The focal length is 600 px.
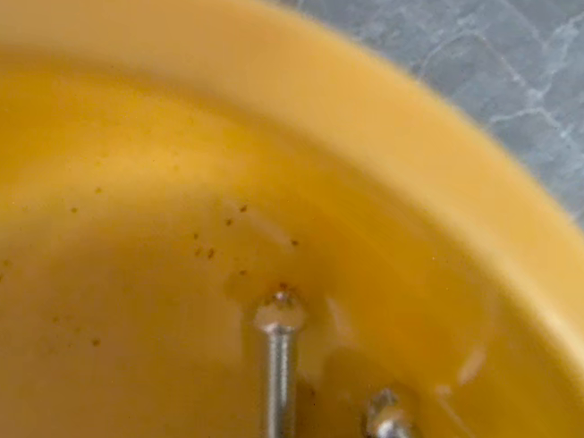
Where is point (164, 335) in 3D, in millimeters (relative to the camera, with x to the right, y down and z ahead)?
(-20, 17, 99)

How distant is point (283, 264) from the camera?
9.7 cm

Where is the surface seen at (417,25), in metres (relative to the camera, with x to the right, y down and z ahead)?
(0.021, -0.031, 0.097)

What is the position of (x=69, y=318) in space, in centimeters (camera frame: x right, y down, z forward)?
(-3.5, 1.4, 9.8)

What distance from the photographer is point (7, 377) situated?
99mm

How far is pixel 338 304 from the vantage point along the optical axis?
0.099 m

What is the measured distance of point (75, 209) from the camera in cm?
9.6

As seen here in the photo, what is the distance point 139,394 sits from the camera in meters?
0.100

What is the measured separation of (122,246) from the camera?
0.097 m

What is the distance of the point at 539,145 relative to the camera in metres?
0.102

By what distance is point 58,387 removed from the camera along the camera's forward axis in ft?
0.326

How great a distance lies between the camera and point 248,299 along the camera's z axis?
0.098 m
